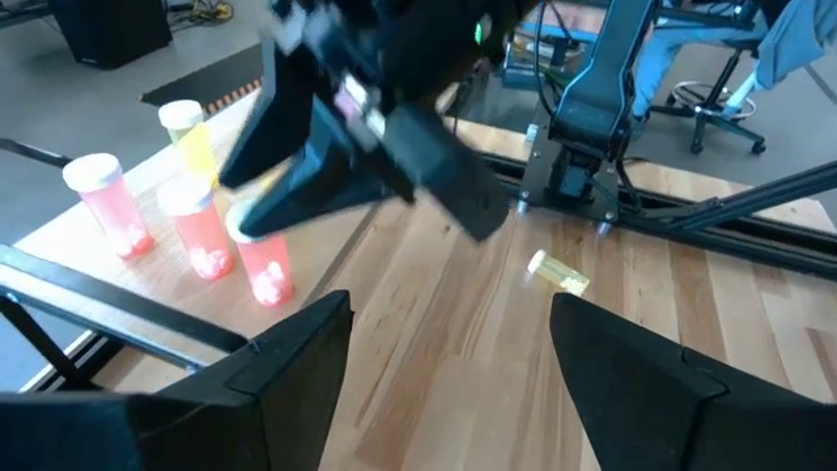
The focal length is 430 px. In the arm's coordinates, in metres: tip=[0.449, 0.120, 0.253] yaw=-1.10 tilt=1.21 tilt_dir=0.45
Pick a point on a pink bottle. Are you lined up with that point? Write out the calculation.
Pink bottle: pixel (94, 178)
Where the gripper would land if lowered vertically: below the picture
Offset right in the picture ≈ -0.190 m
Offset up in the picture ≈ 0.131 m
Picture right, in the arm's axes = (cos(yaw), sin(yaw)) = (cos(-1.10), sin(-1.10)) = (0.454, -0.891)
Picture up, in the arm's axes = (-sin(yaw), cos(yaw)) = (0.891, 0.454)
Move = offset right × picture right + offset up × picture up = -0.190 × (0.454, -0.891) + 0.131 × (0.891, 0.454) = (0.030, 0.229) m
New position = tip + move = (0.449, 0.120) + (0.030, 0.229) = (0.479, 0.349) m
Distance to move = √(0.030² + 0.229²) = 0.231 m
Lined up (within 0.02 m)? 0.231 ≥ 0.02, so no
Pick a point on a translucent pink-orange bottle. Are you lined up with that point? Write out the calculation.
Translucent pink-orange bottle: pixel (271, 295)
Where the gripper would land if lowered vertically: below the picture
Offset right in the picture ≈ -0.092 m
Offset up in the picture ≈ 0.094 m
Picture right, in the arm's axes = (cos(yaw), sin(yaw)) = (cos(-1.10), sin(-1.10)) = (0.454, -0.891)
Picture up, in the arm's axes = (-sin(yaw), cos(yaw)) = (0.891, 0.454)
Move = offset right × picture right + offset up × picture up = -0.092 × (0.454, -0.891) + 0.094 × (0.891, 0.454) = (0.042, 0.125) m
New position = tip + move = (0.449, 0.120) + (0.042, 0.125) = (0.491, 0.245) m
Distance to move = √(0.042² + 0.125²) = 0.132 m
Lined up (within 0.02 m)? 0.132 ≥ 0.02, so no
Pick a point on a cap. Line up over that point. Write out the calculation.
Cap: pixel (185, 194)
Where the gripper would land if lowered vertically: below the picture
Offset right in the picture ≈ -0.132 m
Offset up in the picture ≈ 0.115 m
Picture right, in the arm's axes = (cos(yaw), sin(yaw)) = (cos(-1.10), sin(-1.10)) = (0.454, -0.891)
Picture up, in the arm's axes = (-sin(yaw), cos(yaw)) = (0.891, 0.454)
Move = offset right × picture right + offset up × picture up = -0.132 × (0.454, -0.891) + 0.115 × (0.891, 0.454) = (0.043, 0.170) m
New position = tip + move = (0.449, 0.120) + (0.043, 0.170) = (0.492, 0.290) m
Distance to move = √(0.043² + 0.170²) = 0.175 m
Lined up to begin with (within 0.02 m)? 0.175 ≥ 0.02, so no
